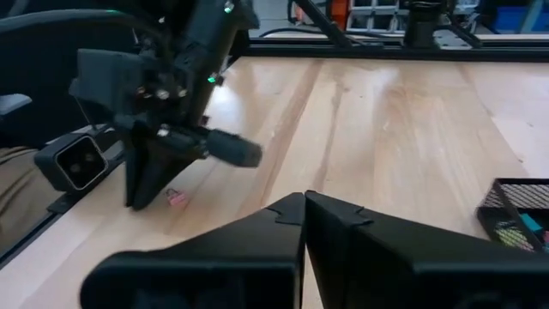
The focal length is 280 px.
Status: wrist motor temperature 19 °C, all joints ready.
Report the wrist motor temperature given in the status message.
19 °C
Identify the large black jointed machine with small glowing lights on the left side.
It is a robot arm.
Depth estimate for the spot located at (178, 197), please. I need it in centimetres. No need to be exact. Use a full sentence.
As far as I can tell, the spot located at (178, 197) is 27 centimetres from the camera.
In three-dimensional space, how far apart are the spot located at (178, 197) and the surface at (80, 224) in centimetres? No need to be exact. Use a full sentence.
The estimated distance from the surface at (80, 224) to the spot located at (178, 197) is 9 centimetres.
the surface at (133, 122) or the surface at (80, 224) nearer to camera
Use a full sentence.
Between the surface at (133, 122) and the surface at (80, 224), the one closer to the camera is the surface at (133, 122).
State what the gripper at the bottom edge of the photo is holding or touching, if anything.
The gripper at the bottom edge doesn't appear to be holding anything.
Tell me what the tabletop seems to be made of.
The tabletop seems to be made of light-coloured wood.
